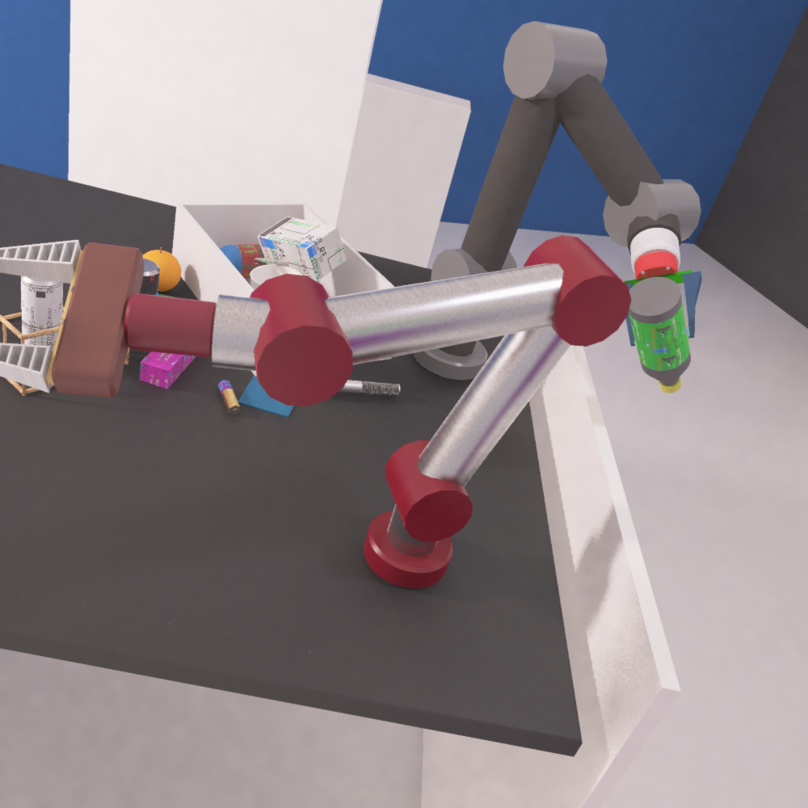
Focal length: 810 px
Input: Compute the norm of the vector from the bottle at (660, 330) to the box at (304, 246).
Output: Around 61cm.
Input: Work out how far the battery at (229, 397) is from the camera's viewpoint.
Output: Its depth is about 119cm.
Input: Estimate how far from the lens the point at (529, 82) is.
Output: 114cm from the camera.
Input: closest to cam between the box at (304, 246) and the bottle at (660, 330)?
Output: I'd say the bottle.
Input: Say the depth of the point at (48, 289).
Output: I'd say 111cm.
